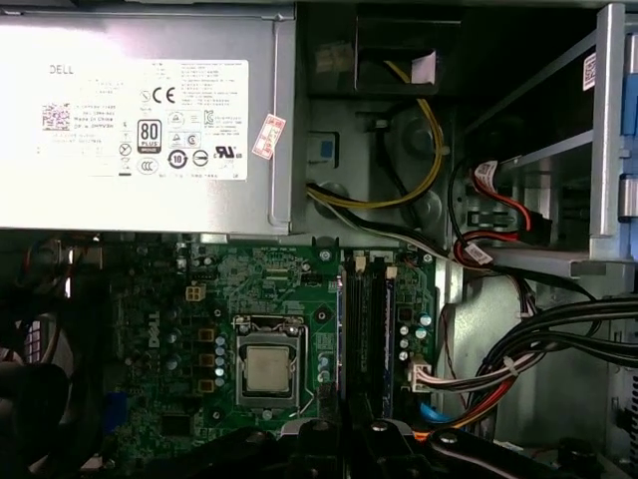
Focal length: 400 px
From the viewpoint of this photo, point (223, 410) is 0.285 meters away.
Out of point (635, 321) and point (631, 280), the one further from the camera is point (635, 321).
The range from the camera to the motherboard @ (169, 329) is 0.285 meters.
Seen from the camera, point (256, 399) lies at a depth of 0.280 meters.
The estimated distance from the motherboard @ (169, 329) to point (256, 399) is 0.080 meters.
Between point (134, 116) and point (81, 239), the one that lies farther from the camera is point (81, 239).
